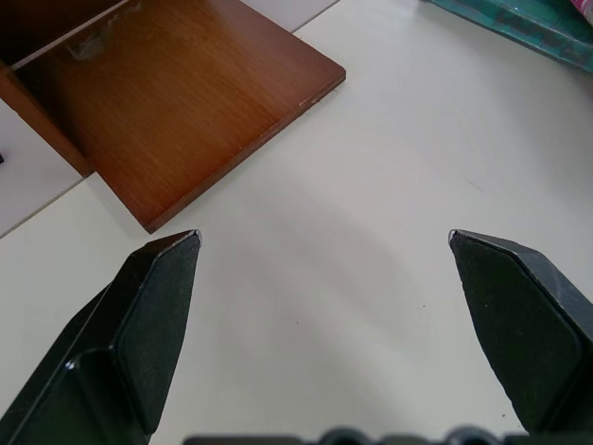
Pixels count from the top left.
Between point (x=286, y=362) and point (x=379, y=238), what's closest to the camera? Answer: Looks like point (x=286, y=362).
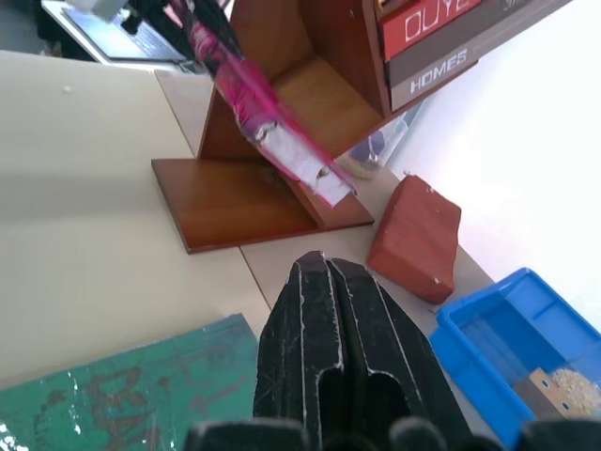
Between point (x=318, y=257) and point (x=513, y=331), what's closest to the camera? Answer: Looks like point (x=318, y=257).
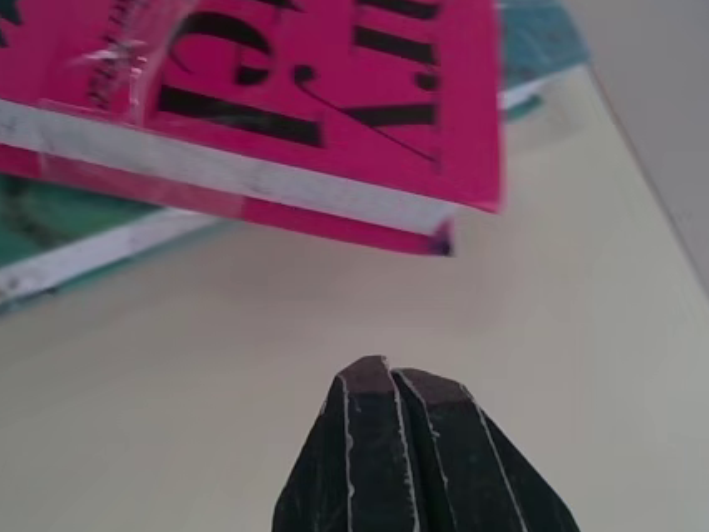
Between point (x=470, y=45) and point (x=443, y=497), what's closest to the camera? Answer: Looks like point (x=443, y=497).
